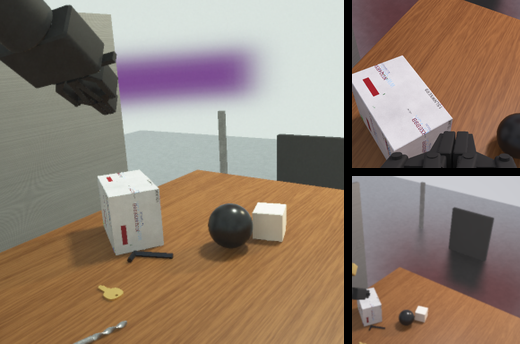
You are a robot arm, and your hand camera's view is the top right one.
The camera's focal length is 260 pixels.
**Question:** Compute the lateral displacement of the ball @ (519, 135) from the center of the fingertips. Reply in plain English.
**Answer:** Measured sideways from the fingers, the position of the ball @ (519, 135) is 6.9 centimeters to the right.

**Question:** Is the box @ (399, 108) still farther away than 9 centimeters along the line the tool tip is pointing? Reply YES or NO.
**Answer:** YES

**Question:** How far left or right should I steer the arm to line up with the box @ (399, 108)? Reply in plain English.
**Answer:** The left-right offset of the box @ (399, 108) with respect to the end effector is 8.1 centimeters to the left.

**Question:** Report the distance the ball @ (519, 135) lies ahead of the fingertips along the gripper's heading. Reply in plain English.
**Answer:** The approach depth from the fingertips to the ball @ (519, 135) is about 20.2 centimeters.

